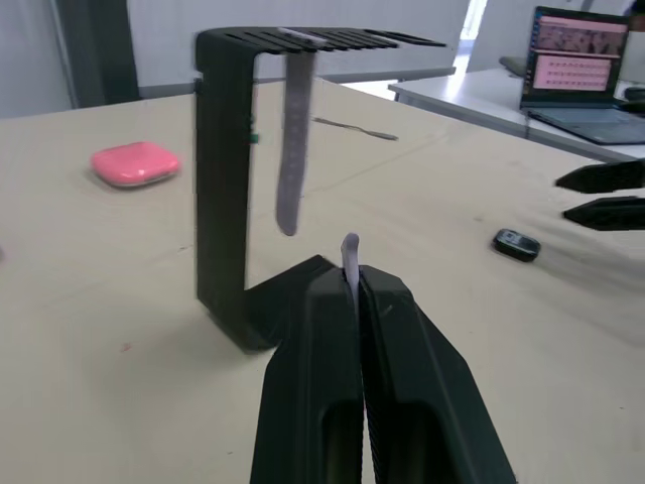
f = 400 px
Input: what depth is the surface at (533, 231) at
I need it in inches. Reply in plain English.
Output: Relative to the camera, the surface at (533, 231) sits at a depth of 15.9 inches.
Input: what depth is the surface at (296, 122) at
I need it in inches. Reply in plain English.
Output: Relative to the camera, the surface at (296, 122) sits at a depth of 7.6 inches.
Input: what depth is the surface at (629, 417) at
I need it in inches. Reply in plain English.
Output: Relative to the camera, the surface at (629, 417) sits at a depth of 8.9 inches.
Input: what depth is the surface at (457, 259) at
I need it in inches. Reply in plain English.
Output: Relative to the camera, the surface at (457, 259) sits at a depth of 13.7 inches.
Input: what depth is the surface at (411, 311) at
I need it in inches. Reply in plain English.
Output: Relative to the camera, the surface at (411, 311) sits at a depth of 2.9 inches.
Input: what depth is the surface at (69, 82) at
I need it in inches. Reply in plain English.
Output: Relative to the camera, the surface at (69, 82) sits at a depth of 30.3 inches.
